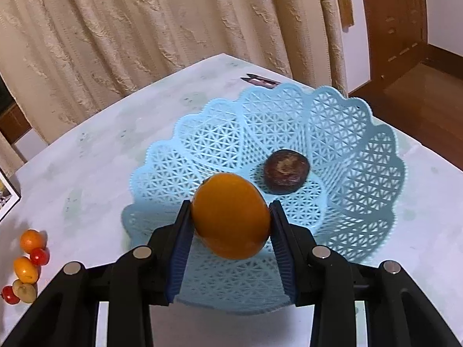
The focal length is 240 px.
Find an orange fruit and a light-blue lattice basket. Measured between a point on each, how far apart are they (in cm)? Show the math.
Orange fruit: at (231, 215), depth: about 10.0 cm
Light-blue lattice basket: at (350, 192), depth: about 17.1 cm
Difference in the image plane: about 9.5 cm
Depth difference = 17.1 - 10.0 = 7.1 cm
Distance = sqrt(difference in the image plane^2 + depth difference^2) = sqrt(9.5^2 + 7.1^2) = 11.9 cm
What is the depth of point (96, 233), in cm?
24.1
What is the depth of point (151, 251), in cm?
7.6
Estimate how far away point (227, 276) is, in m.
0.149
